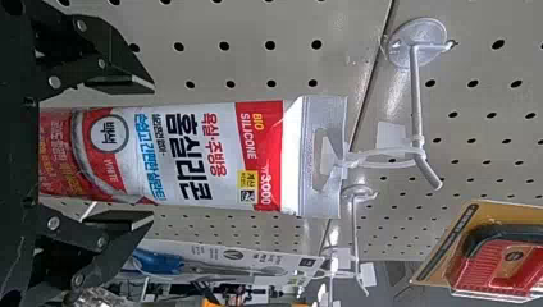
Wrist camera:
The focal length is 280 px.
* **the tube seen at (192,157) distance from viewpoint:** 11.1 centimeters
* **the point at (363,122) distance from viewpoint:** 22.1 centimeters
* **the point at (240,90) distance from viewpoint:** 20.1 centimeters
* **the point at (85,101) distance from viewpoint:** 22.4 centimeters
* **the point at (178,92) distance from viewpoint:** 20.5 centimeters
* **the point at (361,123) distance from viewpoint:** 22.3 centimeters
